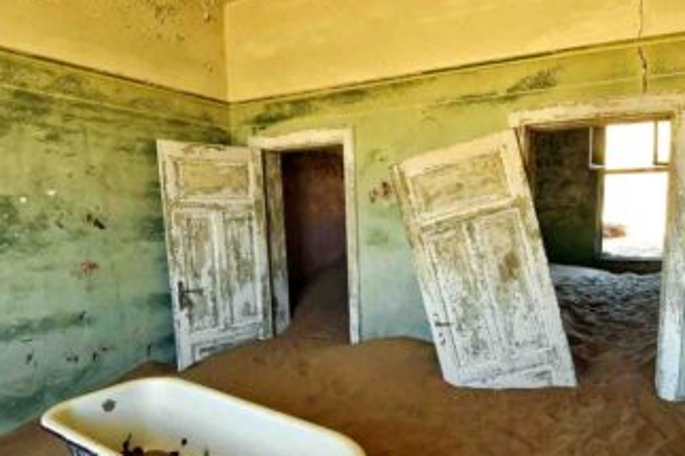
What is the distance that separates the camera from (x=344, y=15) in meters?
4.60

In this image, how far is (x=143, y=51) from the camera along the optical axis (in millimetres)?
4698

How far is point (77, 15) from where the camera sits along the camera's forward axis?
4343mm

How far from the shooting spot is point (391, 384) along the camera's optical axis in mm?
3738

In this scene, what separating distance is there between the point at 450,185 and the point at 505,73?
0.90 m

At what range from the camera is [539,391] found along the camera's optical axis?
3.34 meters

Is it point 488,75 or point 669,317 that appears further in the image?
point 488,75

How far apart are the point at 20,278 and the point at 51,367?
68 centimetres

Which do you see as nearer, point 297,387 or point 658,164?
point 297,387

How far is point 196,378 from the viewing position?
4.35m

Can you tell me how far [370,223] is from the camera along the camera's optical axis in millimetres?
4473

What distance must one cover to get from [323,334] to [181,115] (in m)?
2.31

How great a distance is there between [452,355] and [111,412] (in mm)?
2200

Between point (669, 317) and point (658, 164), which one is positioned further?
point (658, 164)

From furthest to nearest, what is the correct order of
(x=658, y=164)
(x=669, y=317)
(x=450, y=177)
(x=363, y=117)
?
(x=658, y=164) → (x=363, y=117) → (x=450, y=177) → (x=669, y=317)

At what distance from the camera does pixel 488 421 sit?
309 cm

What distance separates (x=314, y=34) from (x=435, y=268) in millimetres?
2362

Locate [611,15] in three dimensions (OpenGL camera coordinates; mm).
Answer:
(1761, 1351, -3334)

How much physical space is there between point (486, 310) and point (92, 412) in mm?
2508

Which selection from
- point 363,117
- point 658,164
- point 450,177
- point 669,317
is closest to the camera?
point 669,317

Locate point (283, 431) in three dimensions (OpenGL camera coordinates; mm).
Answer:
(-283, -1034, -2557)

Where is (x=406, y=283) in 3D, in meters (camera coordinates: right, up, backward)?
(0.57, -0.48, -4.31)

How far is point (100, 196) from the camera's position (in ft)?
14.4
